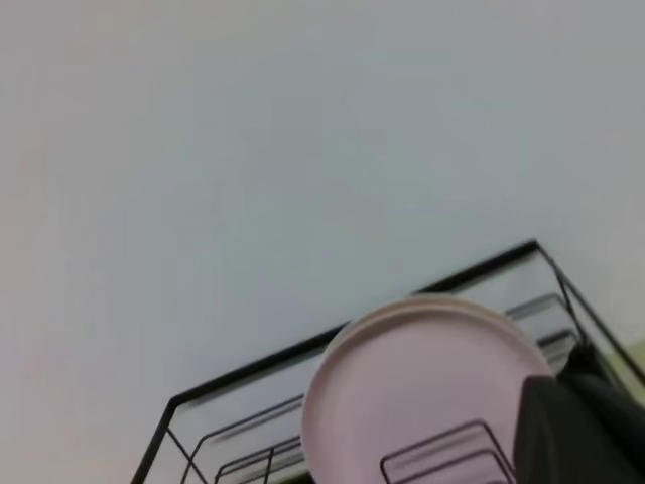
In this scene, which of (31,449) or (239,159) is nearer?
(239,159)

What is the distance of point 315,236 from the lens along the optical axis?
0.569 m

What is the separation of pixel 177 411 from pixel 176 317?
0.367 ft

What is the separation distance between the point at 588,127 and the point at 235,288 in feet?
1.133

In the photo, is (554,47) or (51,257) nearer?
(554,47)

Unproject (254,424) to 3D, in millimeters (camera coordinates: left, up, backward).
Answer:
(61, -175, -655)

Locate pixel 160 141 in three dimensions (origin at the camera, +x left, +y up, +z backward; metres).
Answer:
(0.132, 0.104, -0.539)

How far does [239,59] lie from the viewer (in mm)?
510

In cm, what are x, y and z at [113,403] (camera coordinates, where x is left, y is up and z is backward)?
(20.9, -15.1, -65.0)

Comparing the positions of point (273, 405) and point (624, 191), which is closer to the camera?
point (624, 191)

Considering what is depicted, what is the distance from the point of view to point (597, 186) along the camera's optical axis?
1.785 feet

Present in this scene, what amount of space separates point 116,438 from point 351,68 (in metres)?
0.455

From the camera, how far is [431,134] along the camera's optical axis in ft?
1.737

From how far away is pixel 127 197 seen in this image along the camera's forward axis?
56.1cm

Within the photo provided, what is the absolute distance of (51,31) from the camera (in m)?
0.508

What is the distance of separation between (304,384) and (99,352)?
0.694 ft

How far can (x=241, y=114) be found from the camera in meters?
0.527

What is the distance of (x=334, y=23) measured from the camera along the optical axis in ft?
1.631

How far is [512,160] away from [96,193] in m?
0.372

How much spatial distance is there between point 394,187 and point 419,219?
3.9 centimetres

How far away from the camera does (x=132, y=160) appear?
54.7 centimetres
